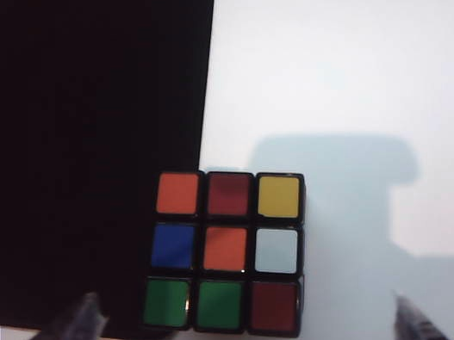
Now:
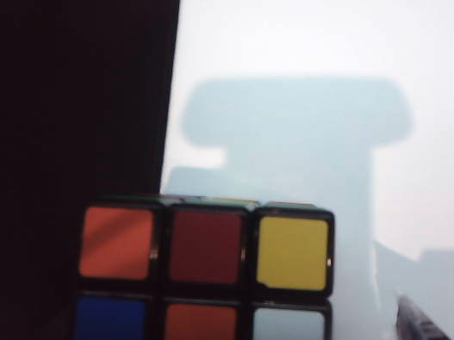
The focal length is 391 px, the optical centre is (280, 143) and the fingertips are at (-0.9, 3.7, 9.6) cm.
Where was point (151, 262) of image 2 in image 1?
[197, 204]
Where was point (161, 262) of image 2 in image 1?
[203, 204]
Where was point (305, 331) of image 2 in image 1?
[286, 242]
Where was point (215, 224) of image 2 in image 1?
[233, 181]
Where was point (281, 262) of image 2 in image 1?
[272, 202]
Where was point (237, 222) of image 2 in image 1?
[246, 180]
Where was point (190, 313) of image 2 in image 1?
[220, 232]
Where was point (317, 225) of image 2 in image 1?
[292, 180]
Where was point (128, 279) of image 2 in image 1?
[185, 213]
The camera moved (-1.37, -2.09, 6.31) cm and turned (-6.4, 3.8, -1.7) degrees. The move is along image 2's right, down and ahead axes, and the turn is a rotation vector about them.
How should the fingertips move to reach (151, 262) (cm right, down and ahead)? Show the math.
Match in image 1: (197, 204)
Lens distortion: small
Without the rotation = (197, 204) rotated by (6.4, -3.8, 1.7) degrees = (169, 158)
Shift in y = 158 - 262 = -104 px
Pixels from centre = 158 - 143 = 15 px
Depth = (focal length * move down - pixels from centre * move ahead) / shift = (391 * (-2.09) - 15 * 6.31) / (-104) = (-817.19 - 94.65) / (-104) = -911.84 / (-104) = 8.8 cm
Right of the camera = (x - centre x) * depth / focal length = (151 - 280) * 8.8 / 391 = -2.9 cm
Down from the camera = (y - centre y) * depth / focal length = (262 - 143) * 8.8 / 391 = 2.7 cm
Offset = (right, down, depth) - fingertips = (-2.9, 2.7, 8.8) - (-0.9, 3.7, 9.6) = (-2.0, -1.0, -0.8) cm
Between the fingers? maybe
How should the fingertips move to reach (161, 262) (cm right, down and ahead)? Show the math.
Match in image 1: (203, 204)
Lens distortion: small
Without the rotation = (203, 204) rotated by (6.4, -3.8, 1.7) degrees = (175, 158)
Shift in y = 158 - 262 = -104 px
Pixels from centre = 158 - 143 = 15 px
Depth = (focal length * move down - pixels from centre * move ahead) / shift = (391 * (-2.09) - 15 * 6.31) / (-104) = (-817.19 - 94.65) / (-104) = -911.84 / (-104) = 8.8 cm
Right of the camera = (x - centre x) * depth / focal length = (161 - 280) * 8.8 / 391 = -2.7 cm
Down from the camera = (y - centre y) * depth / focal length = (262 - 143) * 8.8 / 391 = 2.7 cm
Offset = (right, down, depth) - fingertips = (-2.7, 2.7, 8.8) - (-0.9, 3.7, 9.6) = (-1.8, -1.0, -0.8) cm
Between the fingers? maybe
